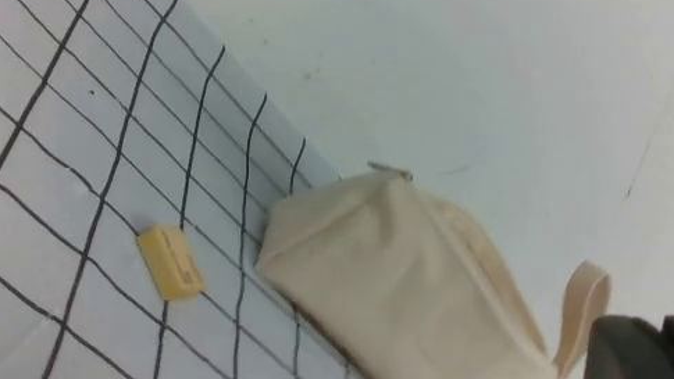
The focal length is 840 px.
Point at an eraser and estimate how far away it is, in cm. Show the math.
Position in the image: (170, 264)
Edges: (154, 225), (186, 299)
Size in the image = √((186 - 154)² + (299 - 225)²) = 81 px
Physical size ≈ 3.8 cm
Distance = focal length · physical size / size in the image = 840 · 3.8 / 81 = 39.4 cm
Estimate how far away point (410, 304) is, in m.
0.477
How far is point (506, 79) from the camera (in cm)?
64.9
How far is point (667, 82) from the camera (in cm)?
65.4
